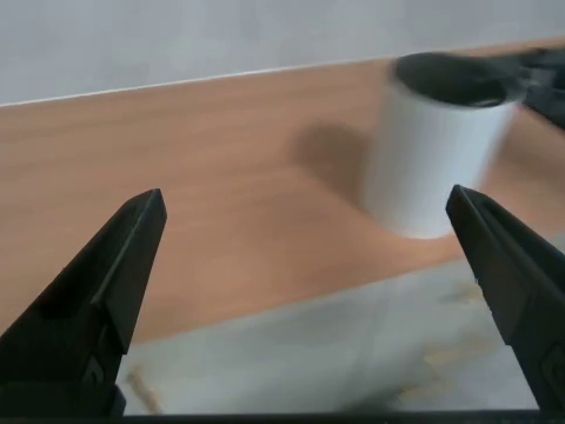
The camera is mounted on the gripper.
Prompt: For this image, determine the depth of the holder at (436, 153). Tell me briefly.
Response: That's 430 mm.

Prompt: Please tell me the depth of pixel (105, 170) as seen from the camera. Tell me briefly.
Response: It's about 625 mm away.

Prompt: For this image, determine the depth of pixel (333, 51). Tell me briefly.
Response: 940 mm from the camera.

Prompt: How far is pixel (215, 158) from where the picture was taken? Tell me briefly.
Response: Roughly 655 mm.

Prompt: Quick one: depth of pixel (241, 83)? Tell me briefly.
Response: 865 mm or so.

